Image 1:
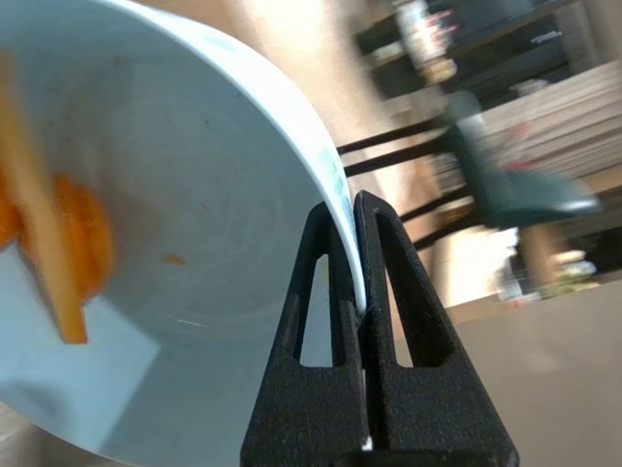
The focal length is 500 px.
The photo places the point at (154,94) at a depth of 15.2 centimetres.
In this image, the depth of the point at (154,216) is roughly 18.4 centimetres.
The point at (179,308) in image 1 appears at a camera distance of 19.5 centimetres.
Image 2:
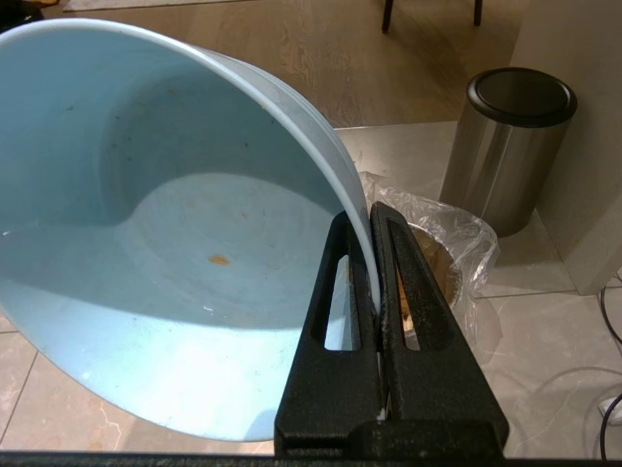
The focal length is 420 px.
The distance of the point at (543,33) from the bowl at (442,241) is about 64.2 centimetres.
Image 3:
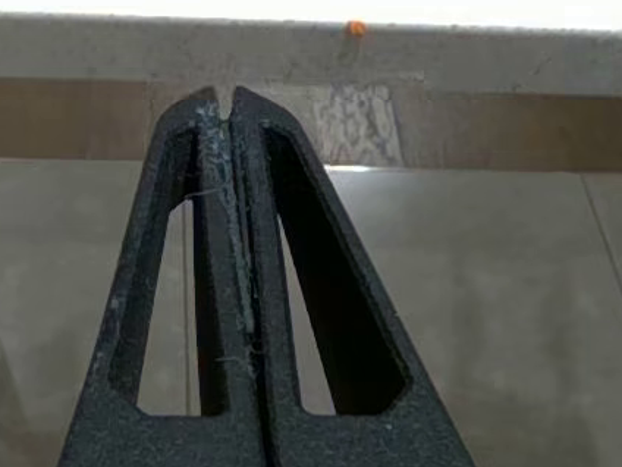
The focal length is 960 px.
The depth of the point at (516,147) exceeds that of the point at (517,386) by 25.8 centimetres.
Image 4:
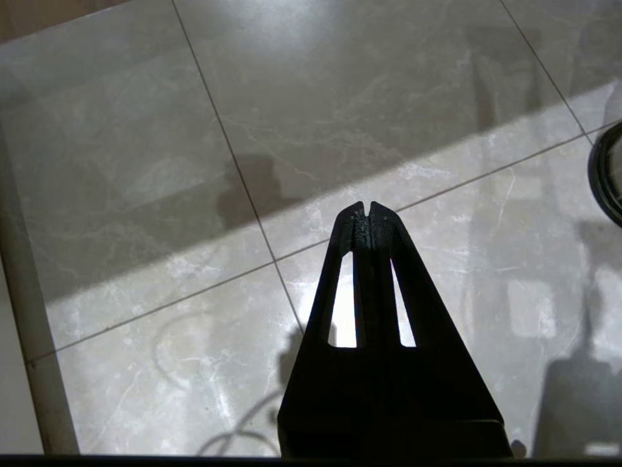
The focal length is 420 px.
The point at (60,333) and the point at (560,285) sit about 80.9 centimetres from each other.
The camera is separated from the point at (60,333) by 68.5 centimetres.
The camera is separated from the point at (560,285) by 67.4 centimetres.
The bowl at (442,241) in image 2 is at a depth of 57.5 centimetres.
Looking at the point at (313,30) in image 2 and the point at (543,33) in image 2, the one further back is the point at (313,30) in image 2.
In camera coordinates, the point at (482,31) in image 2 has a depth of 162.5 centimetres.
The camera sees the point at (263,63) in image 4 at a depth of 81.4 centimetres.
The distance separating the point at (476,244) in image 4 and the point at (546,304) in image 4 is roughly 14.5 centimetres.
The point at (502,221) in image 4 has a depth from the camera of 70.9 centimetres.
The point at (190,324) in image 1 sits 19.5 centimetres from the camera.
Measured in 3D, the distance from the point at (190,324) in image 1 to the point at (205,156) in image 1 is 6.8 centimetres.
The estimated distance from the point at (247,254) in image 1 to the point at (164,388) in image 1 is 5.8 centimetres.
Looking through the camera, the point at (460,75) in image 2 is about 141.9 centimetres away.
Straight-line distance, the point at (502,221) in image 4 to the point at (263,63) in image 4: 52.6 centimetres.
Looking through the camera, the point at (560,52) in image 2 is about 83.2 centimetres away.
